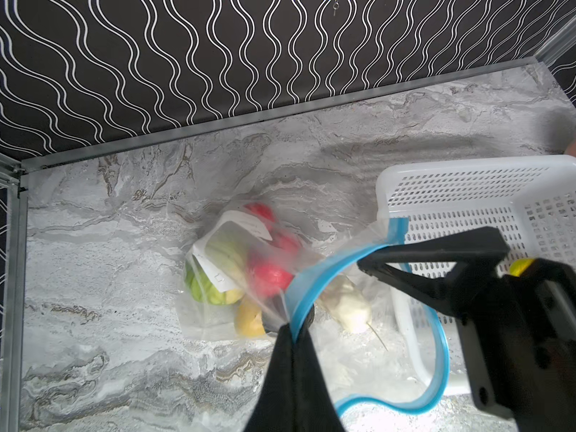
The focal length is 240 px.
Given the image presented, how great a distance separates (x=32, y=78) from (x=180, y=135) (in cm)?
19.8

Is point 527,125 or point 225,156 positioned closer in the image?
point 225,156

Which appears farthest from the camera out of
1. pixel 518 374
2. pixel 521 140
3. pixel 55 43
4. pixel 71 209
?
pixel 521 140

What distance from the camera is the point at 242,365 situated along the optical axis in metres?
0.364

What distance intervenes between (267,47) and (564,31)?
0.713 meters

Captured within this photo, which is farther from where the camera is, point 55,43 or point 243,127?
point 243,127

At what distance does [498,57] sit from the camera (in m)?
0.552

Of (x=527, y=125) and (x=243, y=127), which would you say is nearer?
(x=243, y=127)

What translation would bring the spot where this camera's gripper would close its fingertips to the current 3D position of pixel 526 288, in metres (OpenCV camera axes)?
(0.131, -0.008, 0.036)

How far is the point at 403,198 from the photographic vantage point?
0.400 meters

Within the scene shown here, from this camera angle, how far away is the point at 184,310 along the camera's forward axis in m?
0.379

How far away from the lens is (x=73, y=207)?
41.1 centimetres

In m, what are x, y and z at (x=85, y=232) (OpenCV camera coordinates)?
(-0.323, 0.023, 0.402)

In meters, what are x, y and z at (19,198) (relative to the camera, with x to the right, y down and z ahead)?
(-0.448, -0.028, 0.420)

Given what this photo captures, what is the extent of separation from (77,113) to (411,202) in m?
0.576

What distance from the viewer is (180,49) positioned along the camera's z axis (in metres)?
0.349

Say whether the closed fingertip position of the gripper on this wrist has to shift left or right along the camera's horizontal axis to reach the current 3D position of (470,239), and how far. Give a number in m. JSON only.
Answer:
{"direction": "right", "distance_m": 0.105}

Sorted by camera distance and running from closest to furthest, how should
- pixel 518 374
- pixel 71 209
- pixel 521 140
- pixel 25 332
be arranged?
pixel 518 374 → pixel 25 332 → pixel 71 209 → pixel 521 140

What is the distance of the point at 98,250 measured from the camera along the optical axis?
15.58 inches

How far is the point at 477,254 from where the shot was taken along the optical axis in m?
0.136

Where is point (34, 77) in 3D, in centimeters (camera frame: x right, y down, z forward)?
(-34.6, -17.7, 33.3)

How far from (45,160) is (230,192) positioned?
34.3 centimetres

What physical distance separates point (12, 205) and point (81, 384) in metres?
0.297

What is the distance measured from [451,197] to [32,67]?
0.653 metres

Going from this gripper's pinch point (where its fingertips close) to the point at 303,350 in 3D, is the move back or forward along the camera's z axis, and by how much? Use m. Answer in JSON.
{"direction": "back", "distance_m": 0.017}

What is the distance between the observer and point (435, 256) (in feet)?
0.469

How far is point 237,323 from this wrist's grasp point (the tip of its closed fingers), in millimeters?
267
